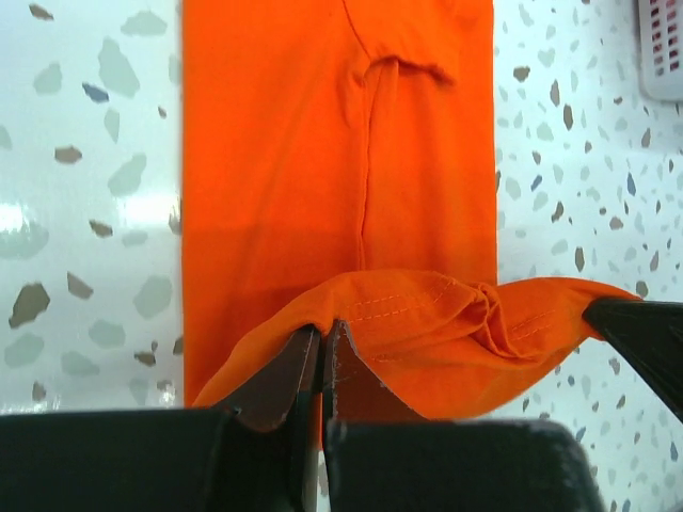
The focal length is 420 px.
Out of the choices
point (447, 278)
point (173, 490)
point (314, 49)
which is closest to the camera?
point (173, 490)

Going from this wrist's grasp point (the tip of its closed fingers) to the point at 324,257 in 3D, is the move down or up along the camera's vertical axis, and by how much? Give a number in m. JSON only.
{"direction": "up", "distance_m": 0.025}

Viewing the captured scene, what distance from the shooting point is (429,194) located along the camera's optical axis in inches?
10.46

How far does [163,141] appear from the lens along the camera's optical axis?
204 mm

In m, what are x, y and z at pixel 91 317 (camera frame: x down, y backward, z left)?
(0.027, -0.190, 0.119)

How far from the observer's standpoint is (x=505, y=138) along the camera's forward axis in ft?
1.018

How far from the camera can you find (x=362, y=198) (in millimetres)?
242

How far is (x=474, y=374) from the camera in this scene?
18.5 centimetres

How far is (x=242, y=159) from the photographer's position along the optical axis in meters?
0.213

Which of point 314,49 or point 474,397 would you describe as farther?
point 314,49

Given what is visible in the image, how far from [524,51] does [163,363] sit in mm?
332

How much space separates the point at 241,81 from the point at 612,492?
0.449 m

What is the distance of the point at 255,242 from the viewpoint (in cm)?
21.5

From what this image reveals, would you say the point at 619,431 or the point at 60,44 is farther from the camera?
the point at 619,431

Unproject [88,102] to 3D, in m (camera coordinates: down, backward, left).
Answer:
(-0.072, -0.189, 0.120)

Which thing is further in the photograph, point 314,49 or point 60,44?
point 314,49

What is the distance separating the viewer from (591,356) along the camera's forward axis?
35.8cm

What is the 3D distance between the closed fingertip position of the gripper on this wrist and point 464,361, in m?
0.064

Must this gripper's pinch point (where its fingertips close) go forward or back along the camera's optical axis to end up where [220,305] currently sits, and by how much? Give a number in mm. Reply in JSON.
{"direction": "forward", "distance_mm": 62}

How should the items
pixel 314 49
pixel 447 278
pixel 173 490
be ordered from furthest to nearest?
pixel 314 49 → pixel 447 278 → pixel 173 490

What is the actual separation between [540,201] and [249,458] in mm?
334

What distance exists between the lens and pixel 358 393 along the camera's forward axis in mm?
83

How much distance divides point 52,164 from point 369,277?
150mm

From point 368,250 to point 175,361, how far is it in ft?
0.392

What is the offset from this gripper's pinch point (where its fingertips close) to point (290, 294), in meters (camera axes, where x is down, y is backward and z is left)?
(-0.005, -0.076, 0.023)

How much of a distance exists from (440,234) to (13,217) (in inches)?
8.77

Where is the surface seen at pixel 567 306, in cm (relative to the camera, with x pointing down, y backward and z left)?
(2.3, -20.5, -10.8)
